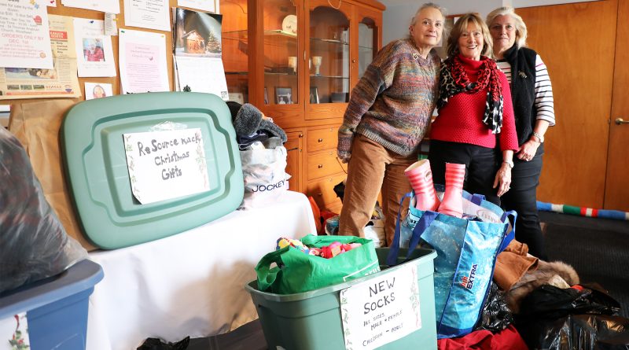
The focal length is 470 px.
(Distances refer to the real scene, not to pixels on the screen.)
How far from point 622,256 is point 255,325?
2620 millimetres

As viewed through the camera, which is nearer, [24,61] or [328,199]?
[24,61]

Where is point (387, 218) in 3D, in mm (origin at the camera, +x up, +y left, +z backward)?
(-207, -348, -2273)

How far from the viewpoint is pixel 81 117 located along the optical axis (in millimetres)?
845

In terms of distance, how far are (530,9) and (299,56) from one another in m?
2.18

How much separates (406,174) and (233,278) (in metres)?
0.62

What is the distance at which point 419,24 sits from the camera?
196 centimetres

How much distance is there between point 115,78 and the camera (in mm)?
1443

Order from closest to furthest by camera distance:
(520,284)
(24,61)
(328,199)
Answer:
(24,61) → (520,284) → (328,199)

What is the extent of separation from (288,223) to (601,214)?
3504 millimetres

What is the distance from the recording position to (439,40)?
198 cm

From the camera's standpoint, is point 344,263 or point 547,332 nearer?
point 344,263

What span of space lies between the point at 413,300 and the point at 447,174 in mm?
519

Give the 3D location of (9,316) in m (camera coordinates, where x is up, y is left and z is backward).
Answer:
(-0.17, 0.38, -0.58)

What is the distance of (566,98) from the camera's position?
395 centimetres

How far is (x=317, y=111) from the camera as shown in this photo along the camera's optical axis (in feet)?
10.7

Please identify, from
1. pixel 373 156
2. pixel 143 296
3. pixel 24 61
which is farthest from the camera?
pixel 373 156

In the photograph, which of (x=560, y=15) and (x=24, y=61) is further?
(x=560, y=15)

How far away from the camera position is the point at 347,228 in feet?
7.12

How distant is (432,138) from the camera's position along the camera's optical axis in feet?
6.51

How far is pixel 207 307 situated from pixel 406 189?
4.09 feet

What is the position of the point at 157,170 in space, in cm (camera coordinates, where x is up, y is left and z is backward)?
(1, 31, -94)

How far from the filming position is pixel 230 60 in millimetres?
2717
